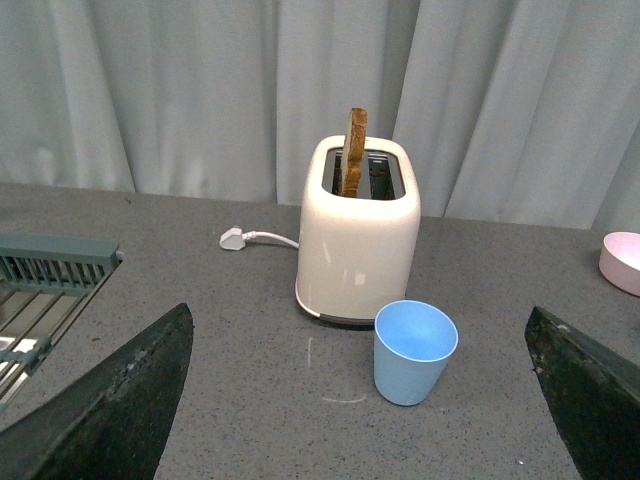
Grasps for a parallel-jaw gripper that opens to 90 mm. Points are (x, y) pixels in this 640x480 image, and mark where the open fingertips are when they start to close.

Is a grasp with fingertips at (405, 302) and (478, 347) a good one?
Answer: No

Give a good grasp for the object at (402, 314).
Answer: [[366, 333], [457, 362]]

